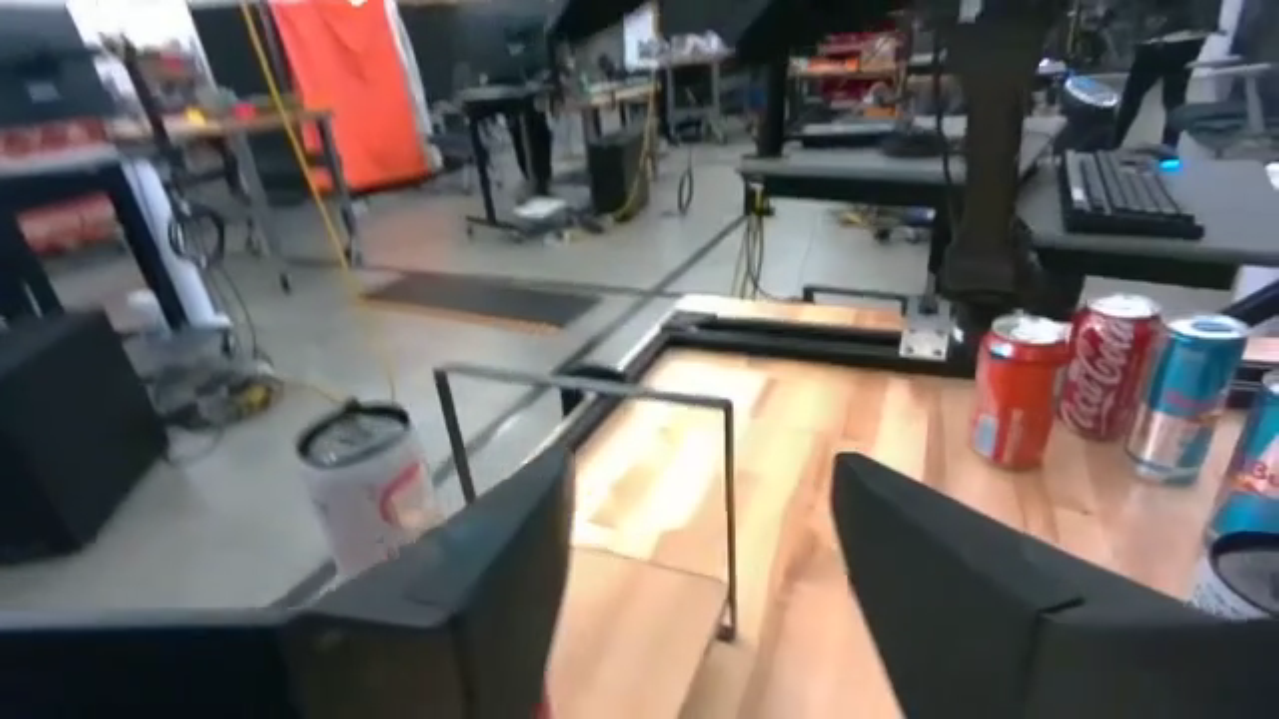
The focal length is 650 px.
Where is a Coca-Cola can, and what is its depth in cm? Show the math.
Position in the image: (1110, 364)
Edge pixels: (1084, 436), (1126, 294)
Apparent size = sqrt((1126 - 1084)^2 + (436 - 294)^2) = 148 px
True size: about 13.1 cm
Depth = focal length * true size / apparent size = 650 * 13.1 / 148 = 57.5 cm
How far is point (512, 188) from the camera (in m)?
5.357
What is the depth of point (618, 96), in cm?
497.8
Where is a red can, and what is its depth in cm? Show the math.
Position in the image: (1024, 390)
Edge pixels: (996, 464), (1034, 317)
Apparent size = sqrt((1034 - 996)^2 + (464 - 317)^2) = 152 px
True size: about 13.0 cm
Depth = focal length * true size / apparent size = 650 * 13.0 / 152 = 55.6 cm
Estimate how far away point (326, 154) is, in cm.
417.1
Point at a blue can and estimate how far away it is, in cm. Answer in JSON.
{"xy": [1198, 396], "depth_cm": 48.7}
